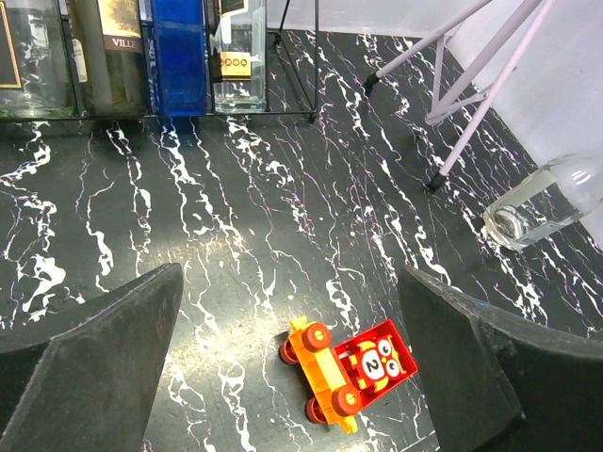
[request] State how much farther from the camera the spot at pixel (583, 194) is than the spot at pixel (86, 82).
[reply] 73 millimetres
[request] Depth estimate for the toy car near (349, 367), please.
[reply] 388 millimetres
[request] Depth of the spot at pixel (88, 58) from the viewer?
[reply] 405 millimetres
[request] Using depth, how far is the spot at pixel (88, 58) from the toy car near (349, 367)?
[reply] 442 millimetres
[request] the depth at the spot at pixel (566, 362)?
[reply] 58 millimetres
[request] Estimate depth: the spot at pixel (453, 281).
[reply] 531 millimetres
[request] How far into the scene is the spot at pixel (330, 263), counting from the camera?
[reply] 478 millimetres
